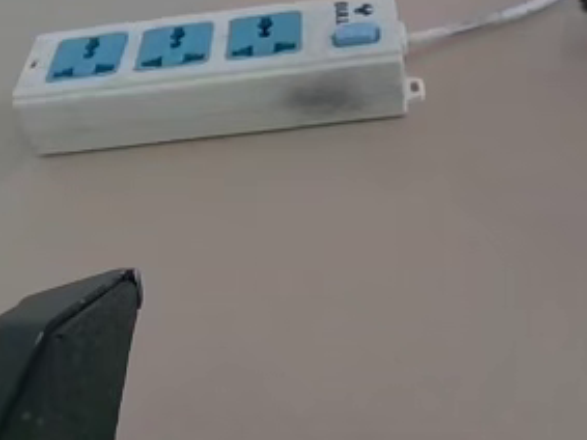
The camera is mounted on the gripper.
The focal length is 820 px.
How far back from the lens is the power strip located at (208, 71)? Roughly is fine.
about 0.36 metres
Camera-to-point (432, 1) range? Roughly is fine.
about 0.42 metres
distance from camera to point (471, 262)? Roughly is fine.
about 0.29 metres
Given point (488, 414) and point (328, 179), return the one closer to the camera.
point (488, 414)
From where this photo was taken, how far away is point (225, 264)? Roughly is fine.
about 0.32 metres
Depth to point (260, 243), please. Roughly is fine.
about 0.32 metres
